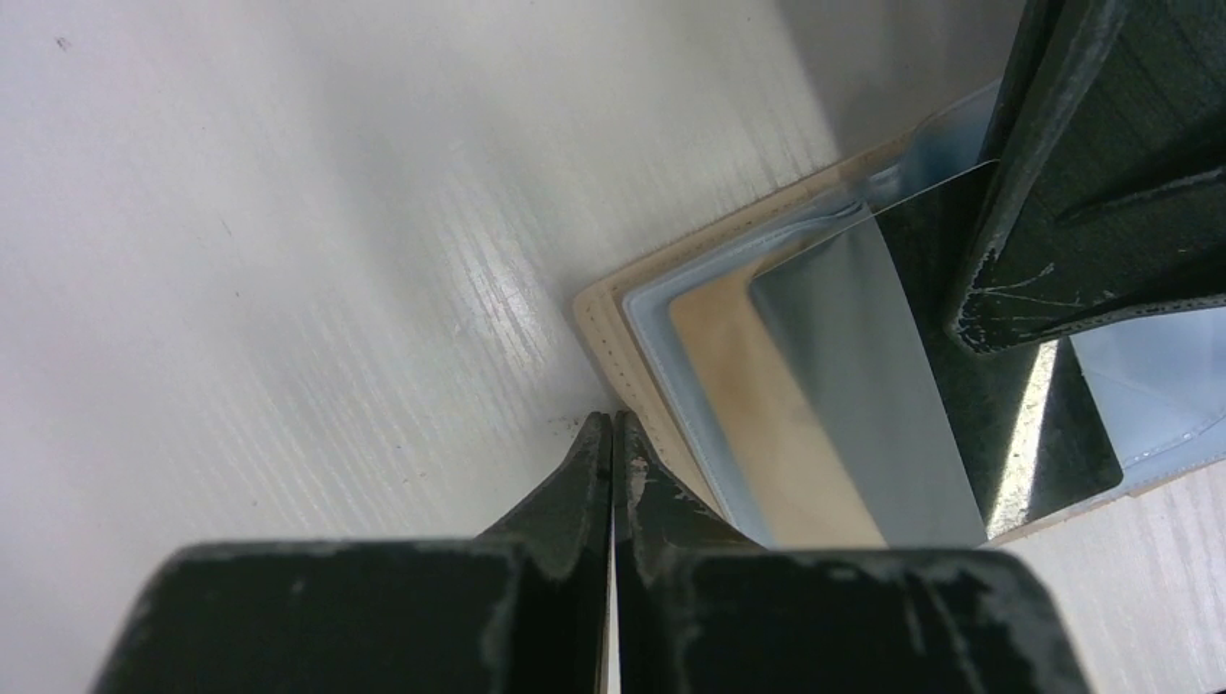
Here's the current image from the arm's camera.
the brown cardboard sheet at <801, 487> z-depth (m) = 0.150
